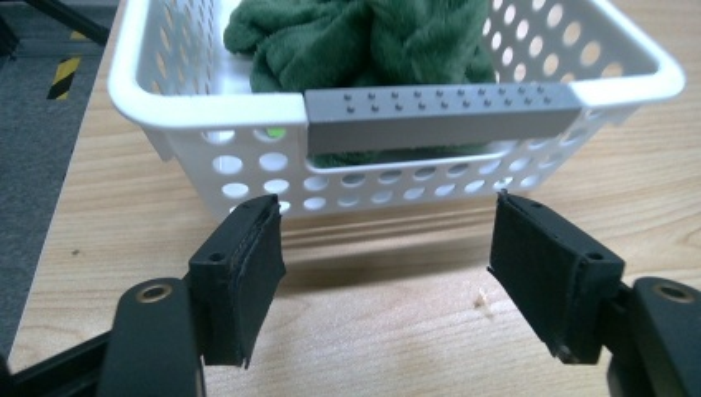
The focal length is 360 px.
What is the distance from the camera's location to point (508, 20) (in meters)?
0.19

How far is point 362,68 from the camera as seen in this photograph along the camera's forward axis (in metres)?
0.15

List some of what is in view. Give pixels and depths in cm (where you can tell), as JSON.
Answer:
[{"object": "green cloth", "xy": [372, 38], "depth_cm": 13.6}, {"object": "basket", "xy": [205, 131]}]

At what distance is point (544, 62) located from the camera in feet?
0.55

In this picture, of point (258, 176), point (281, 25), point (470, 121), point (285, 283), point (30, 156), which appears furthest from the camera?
point (30, 156)

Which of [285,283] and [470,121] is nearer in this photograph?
[470,121]

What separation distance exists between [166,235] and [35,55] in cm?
134.1

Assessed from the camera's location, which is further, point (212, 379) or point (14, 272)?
point (14, 272)

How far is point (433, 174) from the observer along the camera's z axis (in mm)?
143

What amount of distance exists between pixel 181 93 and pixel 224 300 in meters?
0.10

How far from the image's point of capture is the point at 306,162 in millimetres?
121

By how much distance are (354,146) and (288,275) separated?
70 millimetres

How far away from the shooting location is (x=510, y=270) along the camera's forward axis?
0.10 metres

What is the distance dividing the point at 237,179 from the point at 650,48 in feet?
0.49

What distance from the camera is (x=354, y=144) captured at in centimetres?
10.1

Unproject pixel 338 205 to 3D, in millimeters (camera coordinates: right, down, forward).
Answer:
(-6, 3, 154)

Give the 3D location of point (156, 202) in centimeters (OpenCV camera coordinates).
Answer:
(-8.7, 0.2, 15.9)

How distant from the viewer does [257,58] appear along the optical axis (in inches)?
7.02
